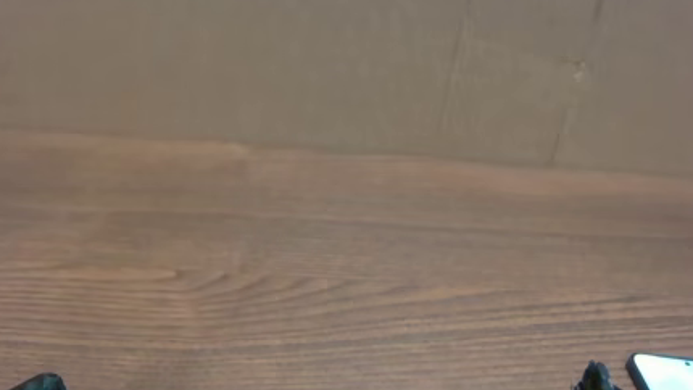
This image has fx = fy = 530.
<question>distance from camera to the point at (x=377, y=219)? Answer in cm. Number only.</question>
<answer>49.3</answer>
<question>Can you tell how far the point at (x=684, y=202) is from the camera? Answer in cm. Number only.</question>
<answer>59.6</answer>
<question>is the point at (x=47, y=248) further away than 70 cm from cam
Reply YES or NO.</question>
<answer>NO</answer>
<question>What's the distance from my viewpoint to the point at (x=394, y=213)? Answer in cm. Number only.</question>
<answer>50.6</answer>
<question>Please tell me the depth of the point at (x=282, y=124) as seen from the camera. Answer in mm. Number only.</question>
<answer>618</answer>
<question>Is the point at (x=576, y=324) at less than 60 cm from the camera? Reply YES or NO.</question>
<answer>YES</answer>
